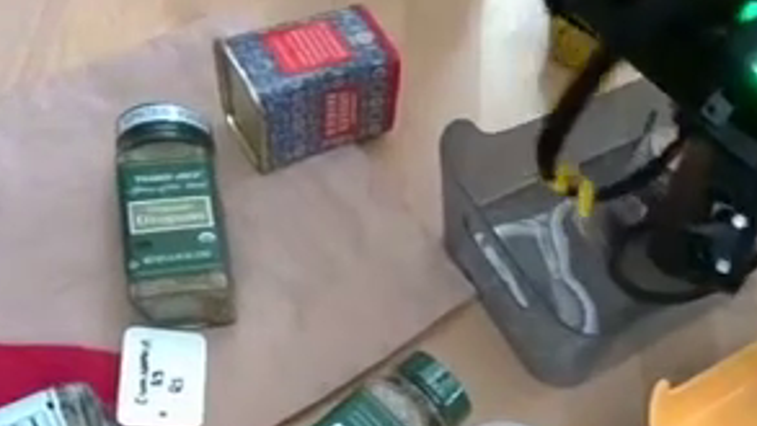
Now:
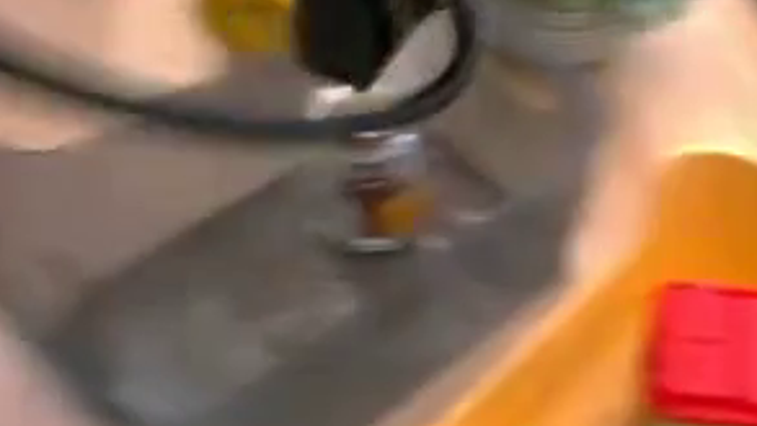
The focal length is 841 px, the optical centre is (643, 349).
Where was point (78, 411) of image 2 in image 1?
[459, 288]
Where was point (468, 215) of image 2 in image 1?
hidden
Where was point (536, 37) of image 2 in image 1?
out of view
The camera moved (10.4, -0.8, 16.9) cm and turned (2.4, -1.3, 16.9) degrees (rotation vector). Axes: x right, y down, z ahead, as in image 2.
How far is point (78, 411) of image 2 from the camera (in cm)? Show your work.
Same point in image 1: (459, 288)
Lens distortion: small
With the camera's turn undone = (459, 288) rotated by (-2.4, 1.3, -16.9) degrees = (474, 376)
Shift in x = 474 - 78 = 396 px
Pixels from centre = 474 - 643 = -169 px
Depth = (focal length × move right - pixels from centre × move ahead) / shift = (841 × 10.4 - (-169) × 16.9) / 396 = (8746.4 - (-2856.1)) / 396 = 11602.5 / 396 = 29.3 cm
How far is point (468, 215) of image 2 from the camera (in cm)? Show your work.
Same point in image 1: hidden, so can't triangulate
Depth ≈ 36.8 cm
